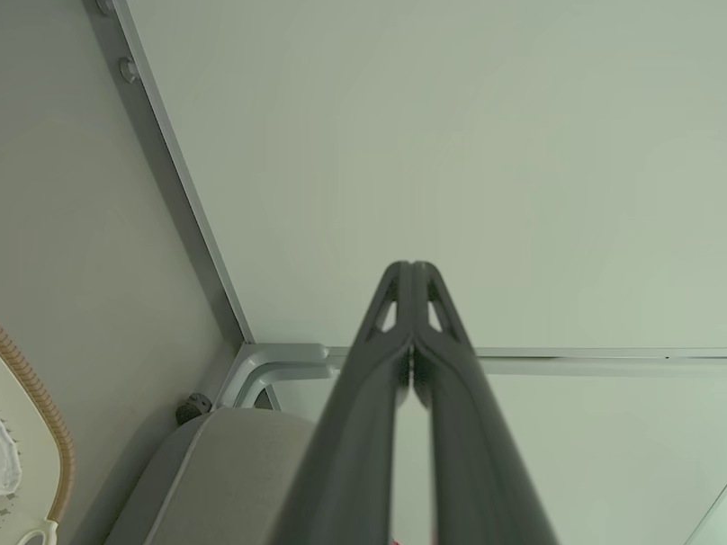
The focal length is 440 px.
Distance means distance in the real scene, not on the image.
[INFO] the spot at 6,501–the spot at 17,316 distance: 21 cm
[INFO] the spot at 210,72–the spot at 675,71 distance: 61 cm
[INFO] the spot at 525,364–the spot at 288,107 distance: 64 cm
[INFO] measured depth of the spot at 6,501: 42 cm
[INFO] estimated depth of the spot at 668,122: 54 cm
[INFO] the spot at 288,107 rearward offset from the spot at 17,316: 9 cm
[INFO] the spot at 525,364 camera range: 86 cm
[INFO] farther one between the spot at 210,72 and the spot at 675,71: the spot at 210,72
